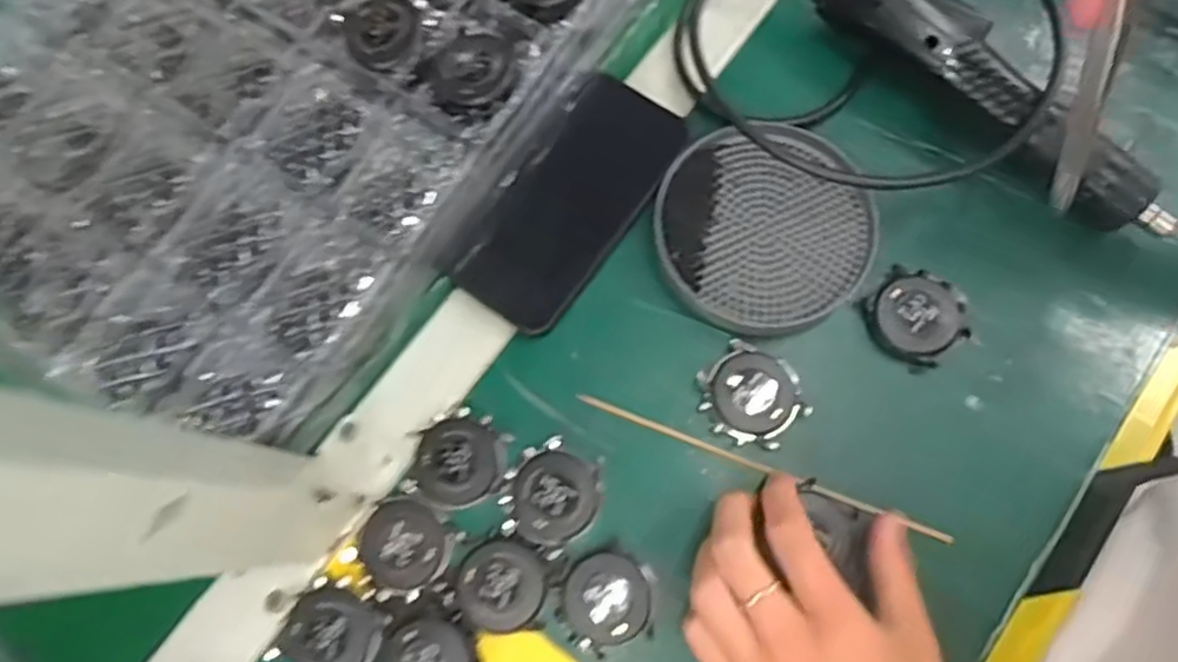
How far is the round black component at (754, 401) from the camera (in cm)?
38.3
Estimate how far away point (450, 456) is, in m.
0.370
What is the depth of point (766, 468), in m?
0.376
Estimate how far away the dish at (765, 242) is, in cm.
40.2
